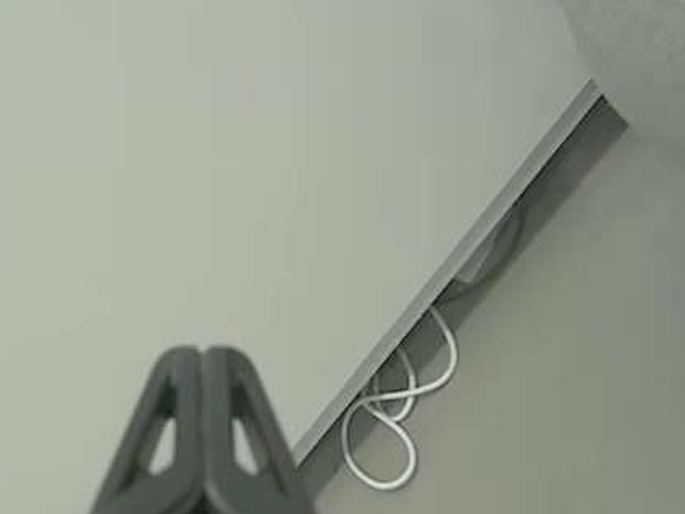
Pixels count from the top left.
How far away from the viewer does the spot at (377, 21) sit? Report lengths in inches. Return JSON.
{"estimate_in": 28.4}
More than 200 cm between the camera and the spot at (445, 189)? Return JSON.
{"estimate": false}
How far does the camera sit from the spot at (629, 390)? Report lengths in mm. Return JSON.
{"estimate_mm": 689}
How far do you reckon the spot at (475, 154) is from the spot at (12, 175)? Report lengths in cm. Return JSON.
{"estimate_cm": 43.8}
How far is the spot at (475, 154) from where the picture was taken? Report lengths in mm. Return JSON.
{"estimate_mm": 802}
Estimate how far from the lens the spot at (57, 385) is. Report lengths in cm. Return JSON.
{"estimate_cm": 79.0}
